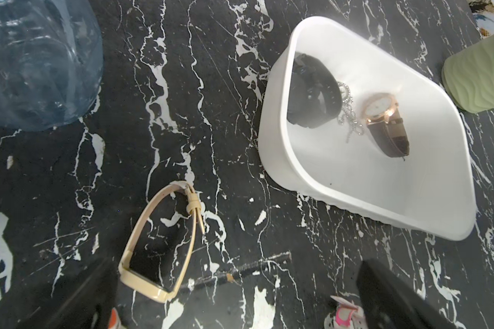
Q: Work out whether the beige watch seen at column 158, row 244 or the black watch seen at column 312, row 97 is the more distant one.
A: Of the beige watch seen at column 158, row 244 and the black watch seen at column 312, row 97, the more remote from the camera is the black watch.
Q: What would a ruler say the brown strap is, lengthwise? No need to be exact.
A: Taking its longest dimension, the brown strap measures about 75 mm.
